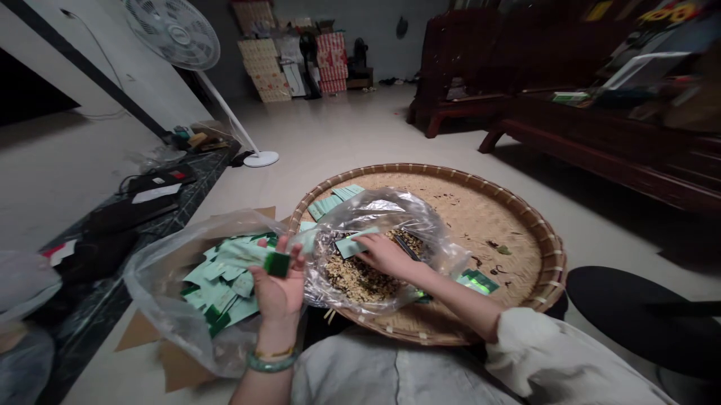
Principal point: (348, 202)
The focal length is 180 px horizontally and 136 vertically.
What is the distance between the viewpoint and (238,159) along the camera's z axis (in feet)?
5.775

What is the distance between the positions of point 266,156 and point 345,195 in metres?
1.493

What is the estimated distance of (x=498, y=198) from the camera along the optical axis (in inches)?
21.72

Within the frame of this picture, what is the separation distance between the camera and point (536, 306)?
0.307m

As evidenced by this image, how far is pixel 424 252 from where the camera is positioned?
1.339ft

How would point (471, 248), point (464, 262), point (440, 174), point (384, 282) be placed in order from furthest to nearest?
point (440, 174)
point (471, 248)
point (384, 282)
point (464, 262)

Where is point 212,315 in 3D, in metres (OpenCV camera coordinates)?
(-0.334, 0.369, 0.431)

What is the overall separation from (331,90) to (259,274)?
5061mm

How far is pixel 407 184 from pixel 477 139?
1619 mm

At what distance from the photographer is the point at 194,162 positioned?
1674 millimetres

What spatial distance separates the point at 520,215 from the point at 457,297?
416mm

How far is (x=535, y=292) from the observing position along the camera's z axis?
1.126 ft

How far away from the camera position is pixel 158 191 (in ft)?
4.169

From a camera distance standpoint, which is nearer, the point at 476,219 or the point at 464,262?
the point at 464,262

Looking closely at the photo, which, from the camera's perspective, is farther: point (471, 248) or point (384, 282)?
point (471, 248)

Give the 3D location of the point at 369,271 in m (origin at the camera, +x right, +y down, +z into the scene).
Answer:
(0.047, 0.205, 0.393)

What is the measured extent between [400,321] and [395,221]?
0.885ft

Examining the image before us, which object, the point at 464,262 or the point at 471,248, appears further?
the point at 471,248

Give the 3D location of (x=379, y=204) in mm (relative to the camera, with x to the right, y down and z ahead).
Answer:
(69, 6, 384)

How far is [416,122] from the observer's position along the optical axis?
208.6 cm

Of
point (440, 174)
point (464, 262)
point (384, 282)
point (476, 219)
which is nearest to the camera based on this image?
point (464, 262)

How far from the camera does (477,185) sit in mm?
600

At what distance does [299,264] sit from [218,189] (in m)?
1.618
